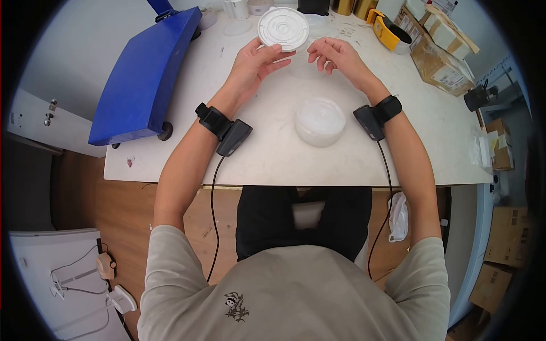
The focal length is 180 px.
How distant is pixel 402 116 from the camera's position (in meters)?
0.228

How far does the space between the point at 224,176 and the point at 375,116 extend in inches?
11.85

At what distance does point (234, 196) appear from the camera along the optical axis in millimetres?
1030

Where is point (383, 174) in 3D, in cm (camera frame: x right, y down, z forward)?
(21.7, -0.3, 29.4)

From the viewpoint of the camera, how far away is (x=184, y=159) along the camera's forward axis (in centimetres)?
26.0

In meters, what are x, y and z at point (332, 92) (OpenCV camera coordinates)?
(0.124, -0.173, 0.319)

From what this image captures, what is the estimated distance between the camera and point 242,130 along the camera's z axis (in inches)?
11.17

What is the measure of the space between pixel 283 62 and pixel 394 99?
21.3 centimetres

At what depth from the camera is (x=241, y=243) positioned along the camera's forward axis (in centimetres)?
54.1

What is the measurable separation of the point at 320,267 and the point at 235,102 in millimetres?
363

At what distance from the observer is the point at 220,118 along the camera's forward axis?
0.874 feet

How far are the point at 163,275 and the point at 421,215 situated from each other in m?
0.408

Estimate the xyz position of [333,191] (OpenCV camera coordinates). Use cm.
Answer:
(20.6, 5.1, 56.5)

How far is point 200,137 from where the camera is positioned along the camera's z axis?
266mm

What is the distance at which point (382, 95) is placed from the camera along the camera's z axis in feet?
0.763

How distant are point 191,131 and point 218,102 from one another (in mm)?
67

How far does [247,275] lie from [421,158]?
393 millimetres

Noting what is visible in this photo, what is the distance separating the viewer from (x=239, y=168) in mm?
319
